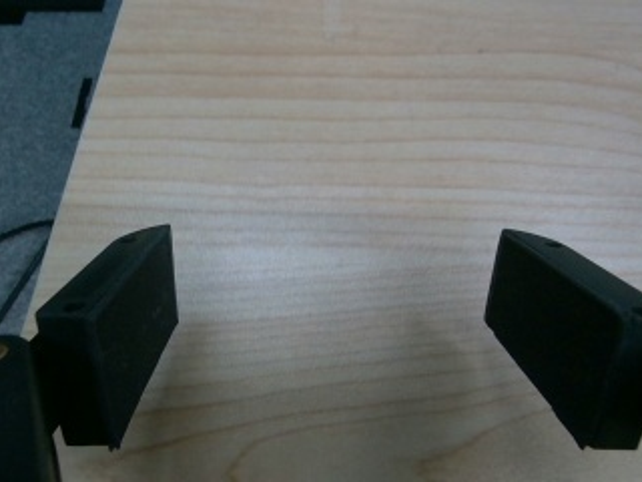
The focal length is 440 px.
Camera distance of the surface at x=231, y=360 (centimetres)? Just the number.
10.8
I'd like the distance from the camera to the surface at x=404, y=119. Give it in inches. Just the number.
5.7
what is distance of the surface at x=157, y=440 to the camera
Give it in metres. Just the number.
0.099
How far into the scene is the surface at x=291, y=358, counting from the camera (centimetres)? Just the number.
10.9
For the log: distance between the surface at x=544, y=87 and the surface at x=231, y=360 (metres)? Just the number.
0.137
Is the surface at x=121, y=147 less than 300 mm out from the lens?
yes
